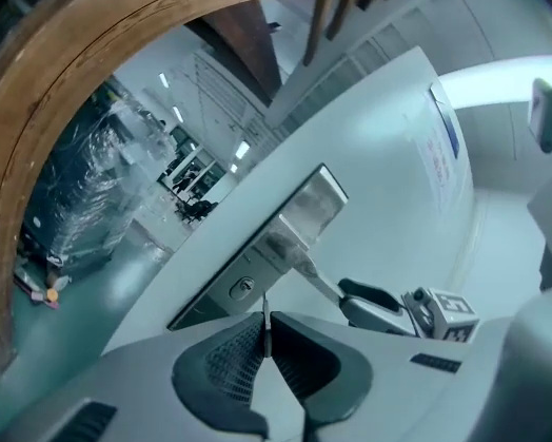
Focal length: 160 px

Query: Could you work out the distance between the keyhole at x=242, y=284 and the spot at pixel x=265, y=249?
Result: 6 centimetres
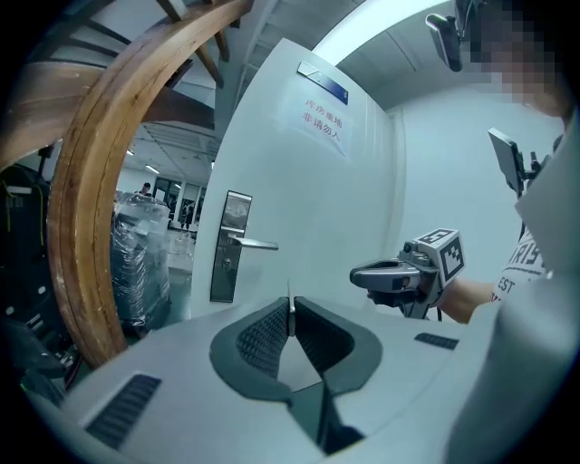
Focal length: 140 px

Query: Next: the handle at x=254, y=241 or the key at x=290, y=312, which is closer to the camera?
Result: The key
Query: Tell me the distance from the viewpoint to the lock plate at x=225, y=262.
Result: 37 centimetres
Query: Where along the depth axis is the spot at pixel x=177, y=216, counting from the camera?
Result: 339 centimetres
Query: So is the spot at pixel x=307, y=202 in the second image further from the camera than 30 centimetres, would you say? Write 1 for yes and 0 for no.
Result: 1
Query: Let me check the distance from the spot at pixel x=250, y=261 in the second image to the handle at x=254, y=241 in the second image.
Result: 10 centimetres
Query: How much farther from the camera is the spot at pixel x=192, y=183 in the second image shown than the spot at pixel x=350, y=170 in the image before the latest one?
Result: 294 centimetres
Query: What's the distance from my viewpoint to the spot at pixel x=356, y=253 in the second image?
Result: 62 centimetres
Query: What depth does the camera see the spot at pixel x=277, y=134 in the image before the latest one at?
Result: 241 centimetres
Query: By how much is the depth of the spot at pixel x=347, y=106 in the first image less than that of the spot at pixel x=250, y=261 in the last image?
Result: 17 centimetres
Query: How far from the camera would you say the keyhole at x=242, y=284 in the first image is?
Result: 20 centimetres
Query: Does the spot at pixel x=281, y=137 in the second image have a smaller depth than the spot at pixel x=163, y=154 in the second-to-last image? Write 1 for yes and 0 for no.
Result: 1
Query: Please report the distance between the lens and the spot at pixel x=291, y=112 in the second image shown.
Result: 41 centimetres
